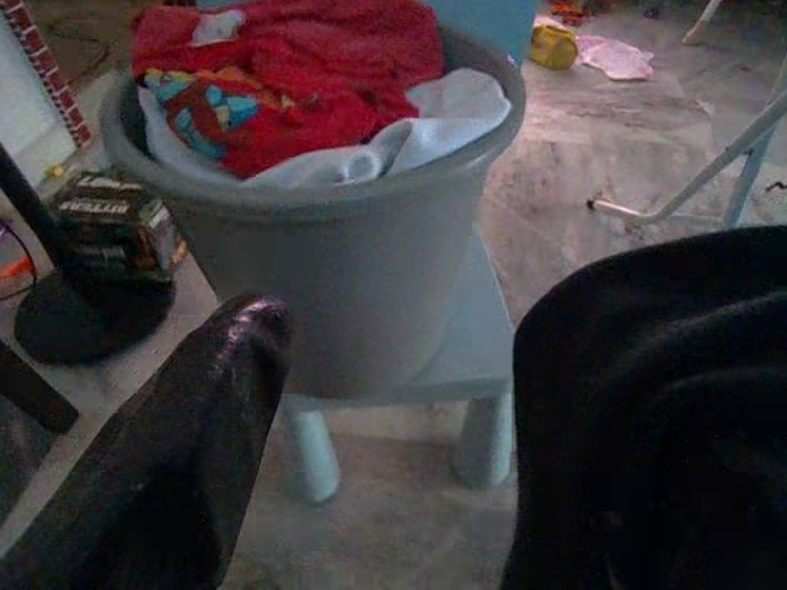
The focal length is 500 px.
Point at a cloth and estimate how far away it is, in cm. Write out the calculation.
Location: (328, 66)
Opposite edges: (155, 94), (431, 79)
Size in pixels = sqrt((431 - 155)^2 + (94 - 79)^2) = 276 px
True size: about 20.8 cm
Distance = focal length * true size / size in pixels = 500 * 20.8 / 276 = 37.7 cm
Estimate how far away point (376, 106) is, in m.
0.34
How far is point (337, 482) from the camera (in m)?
0.76
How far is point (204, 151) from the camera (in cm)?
31.1
